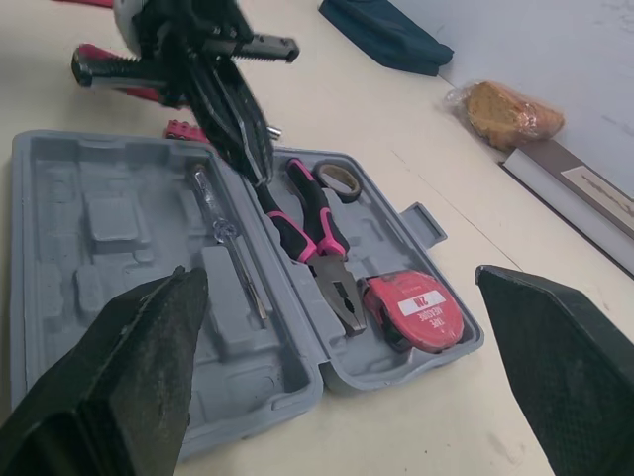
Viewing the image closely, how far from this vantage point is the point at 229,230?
238 mm

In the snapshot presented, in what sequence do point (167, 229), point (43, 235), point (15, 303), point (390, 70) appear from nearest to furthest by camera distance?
1. point (15, 303)
2. point (43, 235)
3. point (167, 229)
4. point (390, 70)

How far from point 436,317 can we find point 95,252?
7.74 inches

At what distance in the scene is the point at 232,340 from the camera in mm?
187

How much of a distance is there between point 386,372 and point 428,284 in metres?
0.08

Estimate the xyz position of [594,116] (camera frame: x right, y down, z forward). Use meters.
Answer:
(0.451, -0.196, 0.623)

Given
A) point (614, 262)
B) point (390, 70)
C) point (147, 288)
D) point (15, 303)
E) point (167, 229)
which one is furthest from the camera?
point (390, 70)

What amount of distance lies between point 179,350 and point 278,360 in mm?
120

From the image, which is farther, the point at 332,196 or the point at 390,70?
the point at 390,70

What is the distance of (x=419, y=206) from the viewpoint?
309mm

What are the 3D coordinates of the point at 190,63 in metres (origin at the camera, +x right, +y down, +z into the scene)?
(-0.066, -0.089, 0.198)

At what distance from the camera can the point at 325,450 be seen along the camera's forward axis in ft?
0.60

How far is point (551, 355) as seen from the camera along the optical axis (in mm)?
70

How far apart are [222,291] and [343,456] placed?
0.10 m

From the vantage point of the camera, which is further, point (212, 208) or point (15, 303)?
point (212, 208)

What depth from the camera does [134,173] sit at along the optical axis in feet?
0.81

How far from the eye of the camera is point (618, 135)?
0.61 m

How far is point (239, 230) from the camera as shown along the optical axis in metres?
0.24

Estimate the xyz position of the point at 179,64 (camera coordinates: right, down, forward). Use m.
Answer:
(-0.073, -0.090, 0.202)

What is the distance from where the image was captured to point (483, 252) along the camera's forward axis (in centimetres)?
36.8

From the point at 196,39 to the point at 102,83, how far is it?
0.169 feet

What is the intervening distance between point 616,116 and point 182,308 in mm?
753

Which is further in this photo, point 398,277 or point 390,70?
point 390,70
